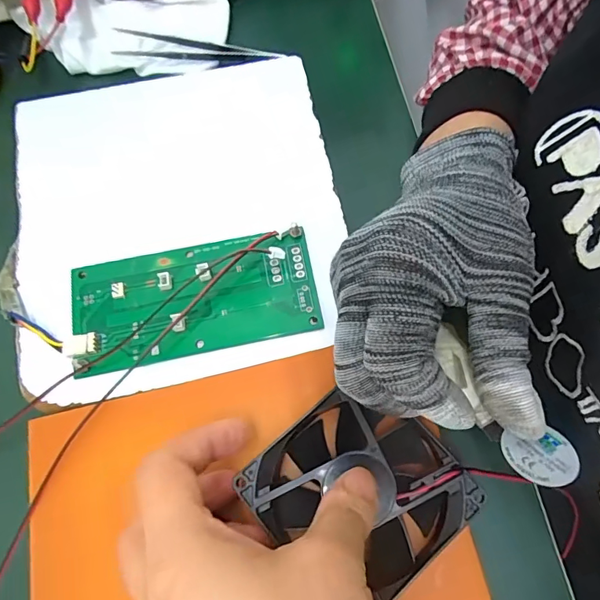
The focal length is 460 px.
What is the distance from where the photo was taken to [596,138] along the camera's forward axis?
0.575ft

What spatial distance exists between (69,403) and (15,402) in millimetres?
46

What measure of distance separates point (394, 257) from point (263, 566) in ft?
0.352

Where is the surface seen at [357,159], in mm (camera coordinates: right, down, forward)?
(75, -175, 570)

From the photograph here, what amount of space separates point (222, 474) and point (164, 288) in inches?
4.21

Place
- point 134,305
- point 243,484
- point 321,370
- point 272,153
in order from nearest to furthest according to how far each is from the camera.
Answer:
point 243,484 → point 321,370 → point 134,305 → point 272,153

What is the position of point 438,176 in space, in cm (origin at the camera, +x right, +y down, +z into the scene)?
(6.2, -5.4, 19.7)

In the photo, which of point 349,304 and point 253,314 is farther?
point 253,314

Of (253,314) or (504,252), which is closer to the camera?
(504,252)

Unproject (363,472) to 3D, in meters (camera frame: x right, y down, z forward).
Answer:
(0.028, 0.073, 0.189)

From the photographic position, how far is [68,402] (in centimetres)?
25.2

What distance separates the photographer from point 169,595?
0.442ft

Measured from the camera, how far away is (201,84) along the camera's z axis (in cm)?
34.4

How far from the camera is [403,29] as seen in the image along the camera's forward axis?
0.636 metres

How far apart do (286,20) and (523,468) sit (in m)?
0.374

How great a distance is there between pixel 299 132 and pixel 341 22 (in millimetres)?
100

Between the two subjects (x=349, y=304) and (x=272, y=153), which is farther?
(x=272, y=153)

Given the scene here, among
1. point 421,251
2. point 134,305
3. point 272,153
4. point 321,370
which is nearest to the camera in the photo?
point 421,251

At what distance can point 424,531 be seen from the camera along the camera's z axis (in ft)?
0.668

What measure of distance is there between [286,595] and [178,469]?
2.64 inches

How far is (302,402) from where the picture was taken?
9.12 inches

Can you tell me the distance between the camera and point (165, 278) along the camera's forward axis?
264 millimetres

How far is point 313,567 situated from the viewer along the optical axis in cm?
13.5
